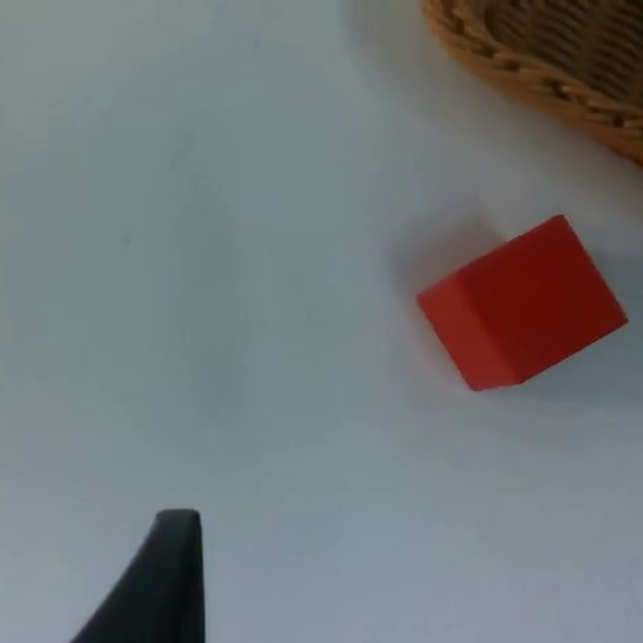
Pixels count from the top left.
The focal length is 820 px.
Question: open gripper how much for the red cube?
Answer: ~65 mm

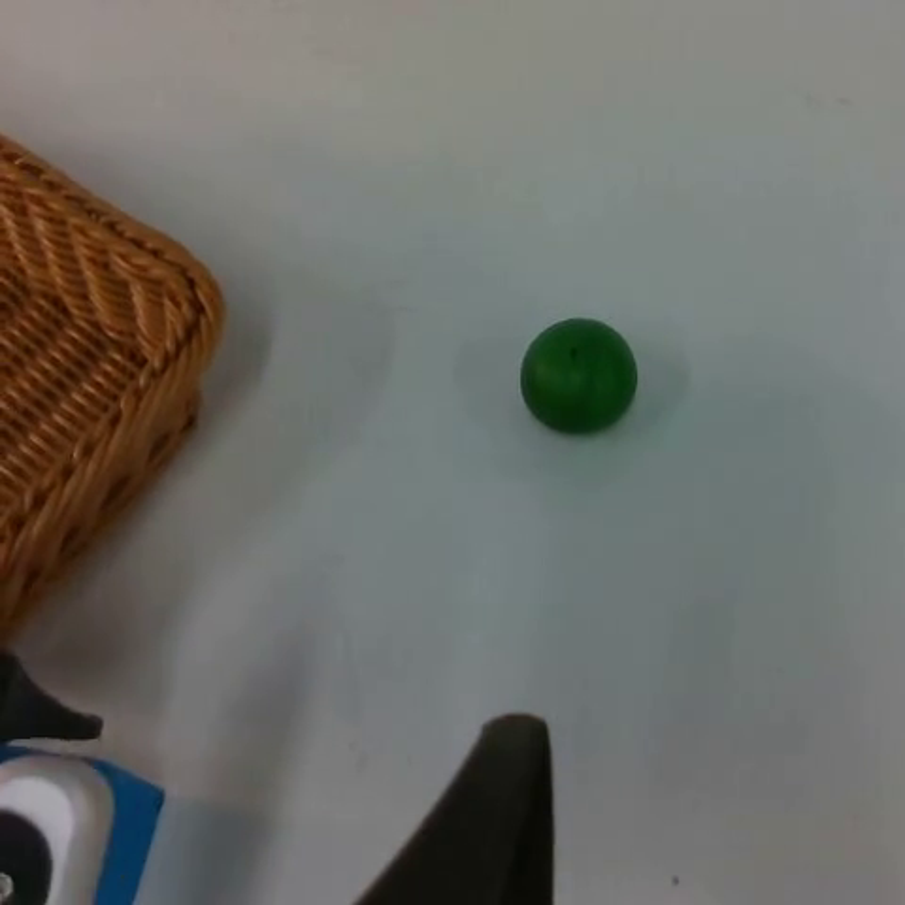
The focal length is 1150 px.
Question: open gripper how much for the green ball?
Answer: ~43 mm

